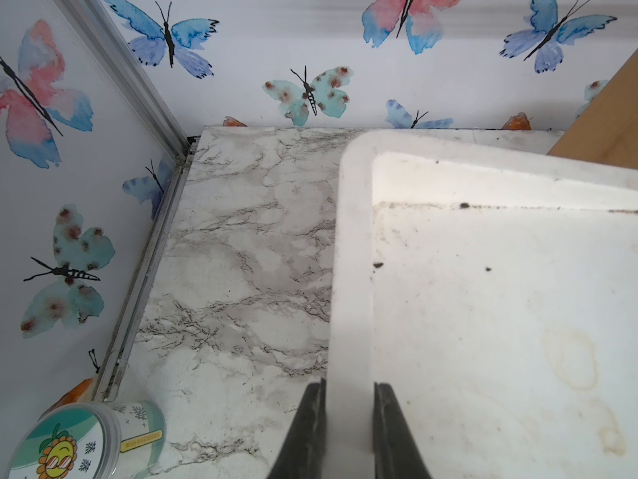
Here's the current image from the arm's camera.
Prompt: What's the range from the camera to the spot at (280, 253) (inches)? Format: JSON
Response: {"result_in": 15.8}

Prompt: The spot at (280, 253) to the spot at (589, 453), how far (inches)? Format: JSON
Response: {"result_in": 13.9}

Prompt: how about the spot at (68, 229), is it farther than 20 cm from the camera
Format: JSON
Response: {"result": true}

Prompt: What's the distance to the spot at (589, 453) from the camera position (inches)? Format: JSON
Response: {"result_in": 3.7}

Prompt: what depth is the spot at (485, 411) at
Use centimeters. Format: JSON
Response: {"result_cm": 9.9}

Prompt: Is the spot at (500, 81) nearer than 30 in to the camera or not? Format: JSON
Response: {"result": true}

